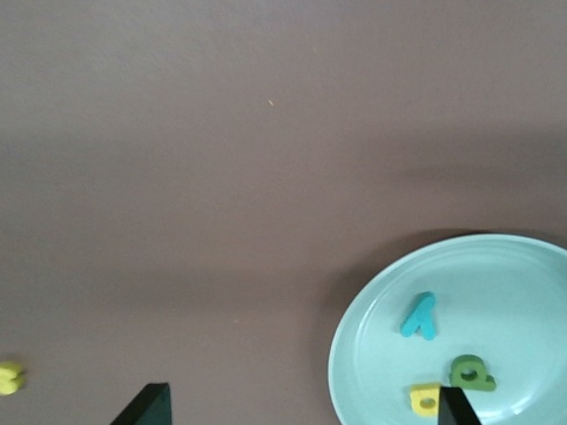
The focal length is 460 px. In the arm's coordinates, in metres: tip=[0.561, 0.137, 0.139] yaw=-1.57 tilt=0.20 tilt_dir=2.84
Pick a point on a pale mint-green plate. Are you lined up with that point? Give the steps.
Pale mint-green plate: pixel (525, 305)
Going straight down, the gripper lands at: (333, 252)
Error right in the picture ≈ 0.129 m
Error up in the picture ≈ -0.035 m
Picture right, in the arm's axes = (cos(yaw), sin(yaw)) = (cos(-1.57), sin(-1.57)) = (0.001, -1.000)
Picture up, in the arm's axes = (-sin(yaw), cos(yaw)) = (1.000, 0.001)
Move = error right · picture right + error up · picture up = 0.129 · (0.001, -1.000) + (-0.035) · (1.000, 0.001) = (-0.035, -0.129) m
Goal = tip + move = (0.561, 0.137) + (-0.035, -0.129) = (0.526, 0.008) m
Length of the move = √((-0.035)² + (-0.129)²) = 0.134 m
Lined up (within 0.02 m)? 0.134 ≥ 0.02, so no
